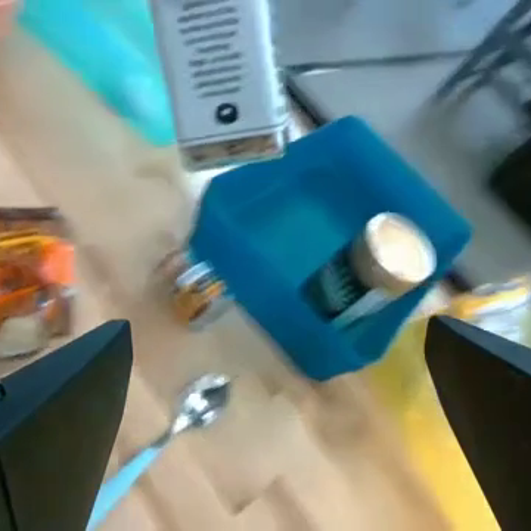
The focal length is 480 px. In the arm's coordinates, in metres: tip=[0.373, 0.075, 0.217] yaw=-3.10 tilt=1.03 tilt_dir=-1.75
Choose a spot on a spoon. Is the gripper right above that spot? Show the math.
Spoon: at (192, 406)
Going straight down, the gripper lands at: (125, 508)
Error right in the image ≈ 0.034 m
Error up in the image ≈ 0.065 m
Image right, in the arm's axes = (cos(yaw), sin(yaw)) = (cos(-3.10), sin(-3.10)) = (-0.999, -0.042)
Image up, in the arm's axes = (-sin(yaw), cos(yaw)) = (0.042, -0.999)
Move = error right × image right + error up × image up = 0.034 × (-0.999, -0.042) + 0.065 × (0.042, -0.999) = (-0.031, -0.066) m
Target = tip + move = (0.373, 0.075) + (-0.031, -0.066) = (0.342, 0.009) m
Distance to move = √((-0.031)² + (-0.066)²) = 0.073 m
Lined up (within 0.02 m)? 0.073 ≥ 0.02, so no
